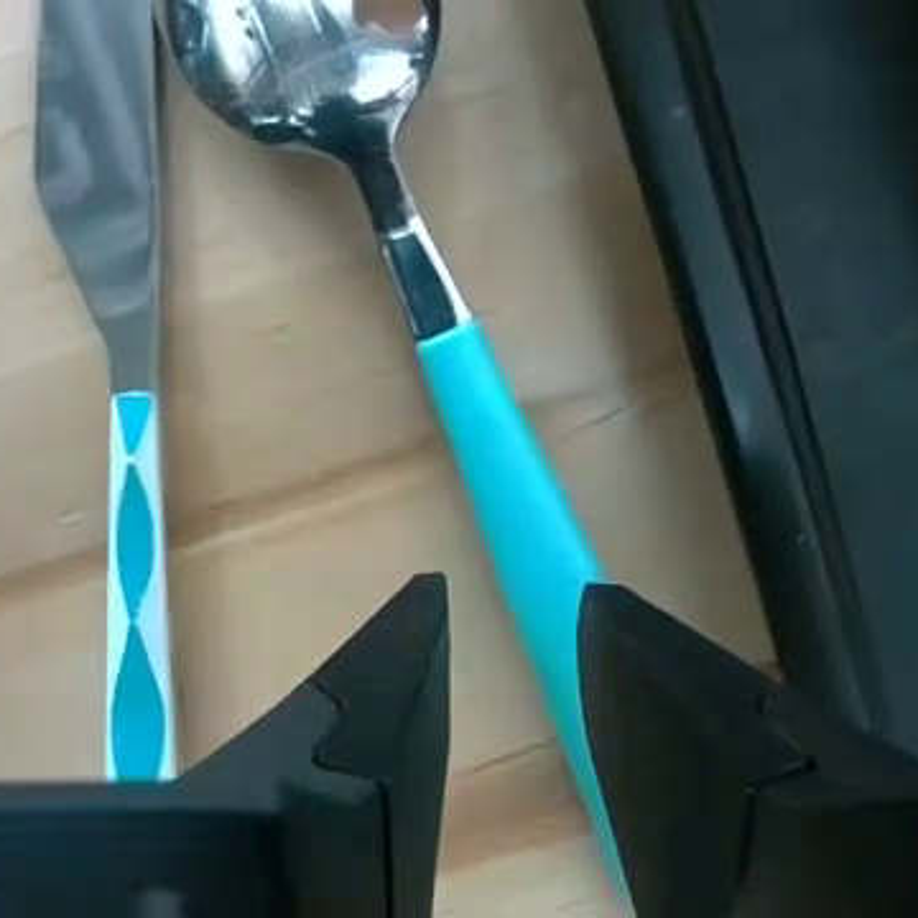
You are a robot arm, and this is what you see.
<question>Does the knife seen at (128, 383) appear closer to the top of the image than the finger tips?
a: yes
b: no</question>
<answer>a</answer>
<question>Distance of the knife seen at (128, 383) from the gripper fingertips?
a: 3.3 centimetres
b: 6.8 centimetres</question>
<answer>b</answer>
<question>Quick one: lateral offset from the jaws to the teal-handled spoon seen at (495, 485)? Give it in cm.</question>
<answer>left 0.2 centimetres</answer>
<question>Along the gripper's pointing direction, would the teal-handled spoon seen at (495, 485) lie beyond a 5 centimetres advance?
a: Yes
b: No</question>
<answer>b</answer>
